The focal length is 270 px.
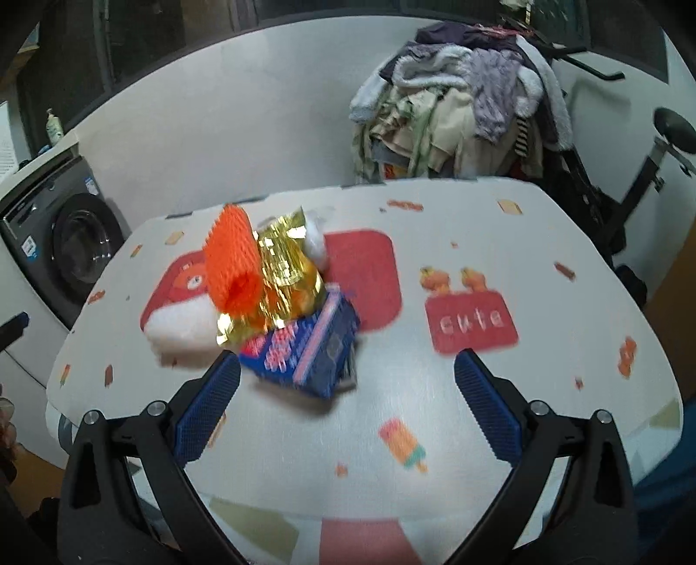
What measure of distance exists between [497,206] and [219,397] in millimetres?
475

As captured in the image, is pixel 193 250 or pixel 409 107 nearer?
pixel 193 250

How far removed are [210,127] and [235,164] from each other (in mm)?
216

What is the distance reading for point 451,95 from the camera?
1.897 feet

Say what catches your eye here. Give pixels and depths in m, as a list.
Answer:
- blue box (305, 352): 0.196 m
- white sleeve (183, 326): 0.239 m
- foil wrapper (287, 270): 0.239 m

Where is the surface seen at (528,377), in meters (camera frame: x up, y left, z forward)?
(-0.094, -0.170, 0.199)

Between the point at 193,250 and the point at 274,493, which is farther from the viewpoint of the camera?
the point at 193,250

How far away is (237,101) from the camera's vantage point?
2.775ft

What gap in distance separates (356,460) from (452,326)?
0.158 metres

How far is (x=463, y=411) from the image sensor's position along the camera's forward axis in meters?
0.193

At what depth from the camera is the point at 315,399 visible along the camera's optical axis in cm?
22.1

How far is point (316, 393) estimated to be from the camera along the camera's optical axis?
0.198 m

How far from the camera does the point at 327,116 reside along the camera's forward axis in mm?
985

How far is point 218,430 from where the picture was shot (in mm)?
203

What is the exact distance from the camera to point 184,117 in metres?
0.810

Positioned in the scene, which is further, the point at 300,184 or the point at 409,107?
the point at 300,184

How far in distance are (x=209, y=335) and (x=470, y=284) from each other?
0.952ft

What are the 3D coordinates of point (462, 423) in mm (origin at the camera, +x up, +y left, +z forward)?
(-121, -95, 185)
